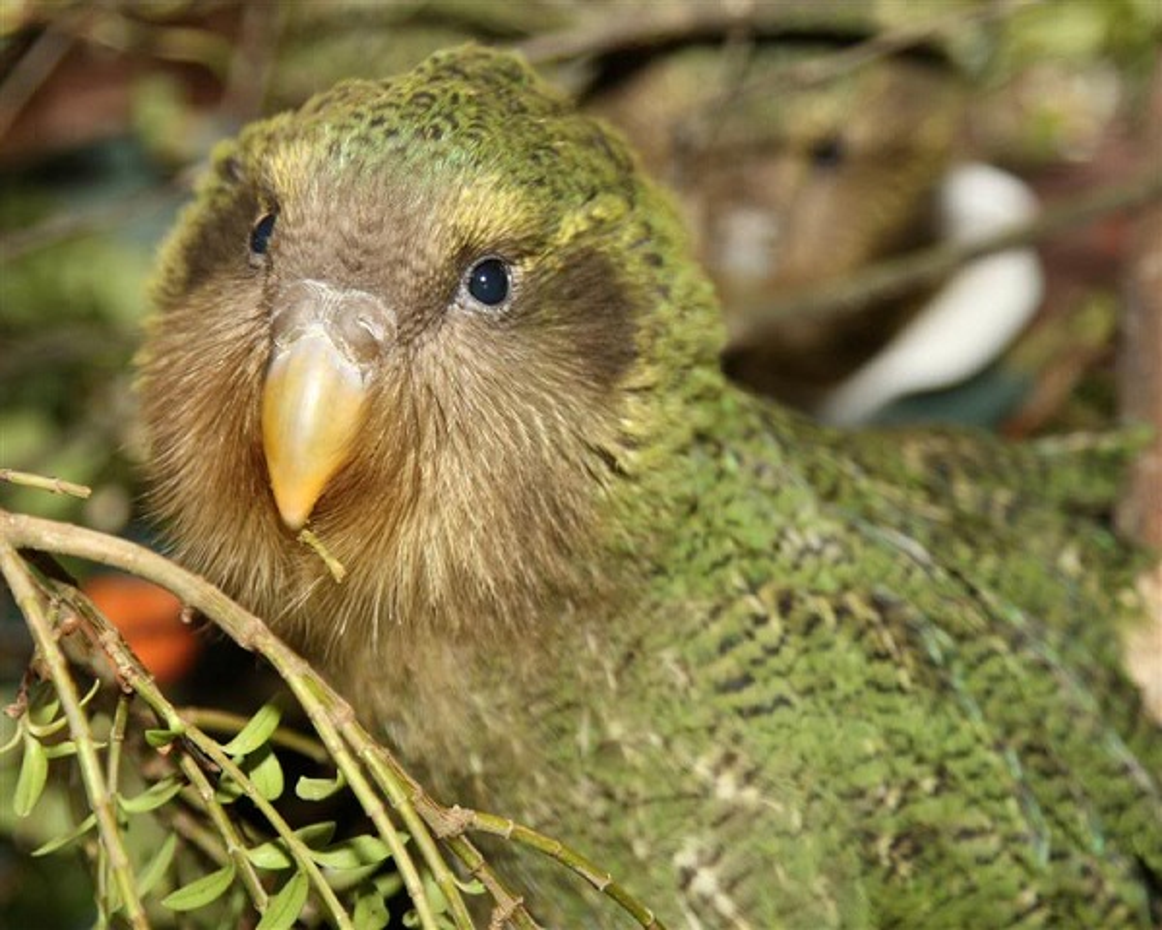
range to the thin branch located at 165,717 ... 53 cm
